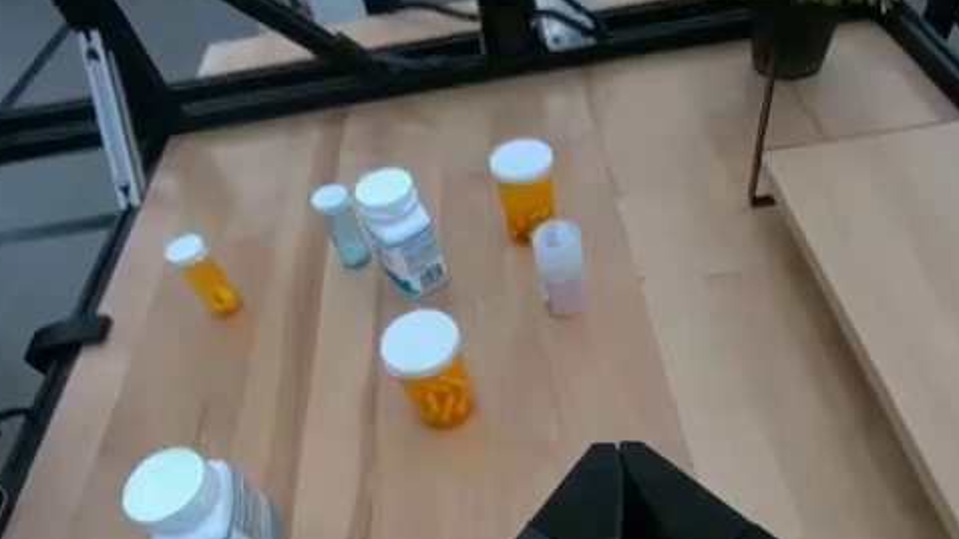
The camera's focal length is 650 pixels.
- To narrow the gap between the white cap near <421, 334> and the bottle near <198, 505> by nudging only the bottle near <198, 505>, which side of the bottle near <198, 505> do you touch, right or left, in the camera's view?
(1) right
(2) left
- 2
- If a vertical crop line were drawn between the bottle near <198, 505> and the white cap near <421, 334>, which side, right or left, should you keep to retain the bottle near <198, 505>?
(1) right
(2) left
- 2
